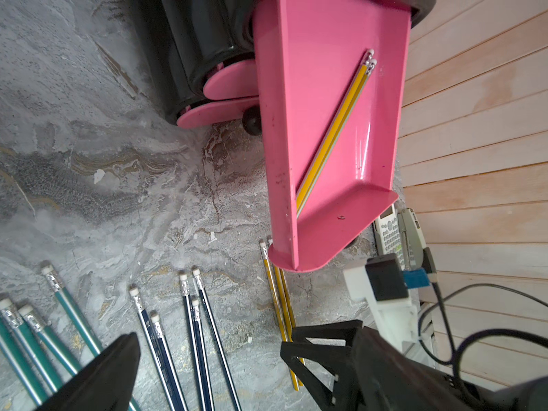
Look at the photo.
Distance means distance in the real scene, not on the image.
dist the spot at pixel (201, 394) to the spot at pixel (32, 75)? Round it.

The distance from the spot at pixel (201, 394) to the spot at pixel (32, 75) is 30cm.

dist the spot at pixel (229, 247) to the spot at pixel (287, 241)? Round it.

The distance from the spot at pixel (229, 247) to the spot at pixel (287, 241) is 11cm.

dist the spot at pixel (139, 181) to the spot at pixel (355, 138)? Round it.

The distance from the spot at pixel (139, 181) to the spot at pixel (355, 138) is 22cm.

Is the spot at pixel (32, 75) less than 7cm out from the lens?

no

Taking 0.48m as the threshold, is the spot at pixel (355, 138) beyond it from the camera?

no

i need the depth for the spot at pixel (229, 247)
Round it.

The spot at pixel (229, 247) appears at a camera distance of 26cm.

